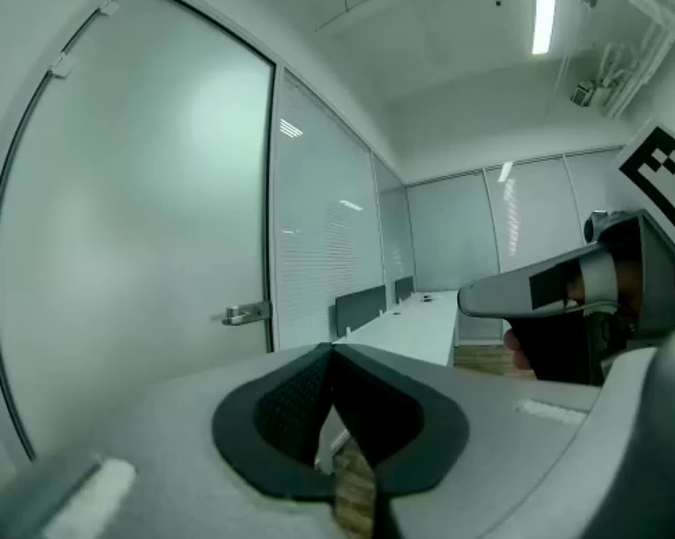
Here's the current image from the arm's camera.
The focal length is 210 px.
Distance between pixel (293, 164) and the door at (144, 266) please
A. 57 cm B. 82 cm C. 39 cm
Answer: B.
Distance between pixel (397, 259) and pixel (476, 175) please
A. 83 cm B. 166 cm
Answer: B.
Distance between pixel (294, 161) and pixel (456, 187) please
A. 417 cm B. 248 cm C. 148 cm
Answer: B.
